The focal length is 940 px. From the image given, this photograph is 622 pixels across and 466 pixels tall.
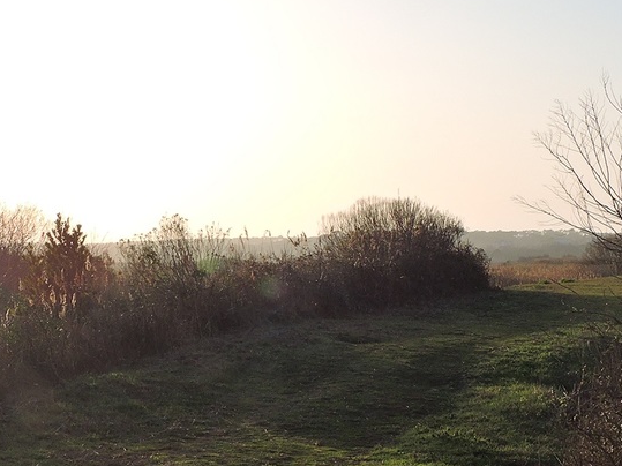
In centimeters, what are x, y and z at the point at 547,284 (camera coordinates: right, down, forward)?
(637, 139, 2545)

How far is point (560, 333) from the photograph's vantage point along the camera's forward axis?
15.7m

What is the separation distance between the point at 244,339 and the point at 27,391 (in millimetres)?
4307

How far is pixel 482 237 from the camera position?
7449 cm

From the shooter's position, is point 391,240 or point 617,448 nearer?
point 617,448

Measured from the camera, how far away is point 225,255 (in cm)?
1773

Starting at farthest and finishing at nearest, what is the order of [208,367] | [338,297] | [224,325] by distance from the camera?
[338,297]
[224,325]
[208,367]

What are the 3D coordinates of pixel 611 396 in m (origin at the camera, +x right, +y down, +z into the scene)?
(2.08, 1.13, 6.52)

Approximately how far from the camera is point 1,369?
1106cm

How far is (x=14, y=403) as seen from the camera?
10.6 meters

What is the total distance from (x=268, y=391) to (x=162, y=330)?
8.64 feet

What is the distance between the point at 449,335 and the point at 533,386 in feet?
15.6

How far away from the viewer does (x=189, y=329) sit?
48.0 feet

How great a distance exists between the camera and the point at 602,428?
6515mm

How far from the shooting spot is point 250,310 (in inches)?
640

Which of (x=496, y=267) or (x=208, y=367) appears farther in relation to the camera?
(x=496, y=267)

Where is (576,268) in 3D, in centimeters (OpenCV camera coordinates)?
(980, 131, 3498)

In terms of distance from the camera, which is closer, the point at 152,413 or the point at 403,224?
the point at 152,413

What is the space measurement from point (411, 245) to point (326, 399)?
10.9 m

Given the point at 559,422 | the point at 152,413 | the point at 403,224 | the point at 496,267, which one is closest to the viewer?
the point at 559,422

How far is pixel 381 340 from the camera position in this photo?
1582 cm

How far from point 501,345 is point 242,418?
5.81 metres

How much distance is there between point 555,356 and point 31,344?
23.8 ft
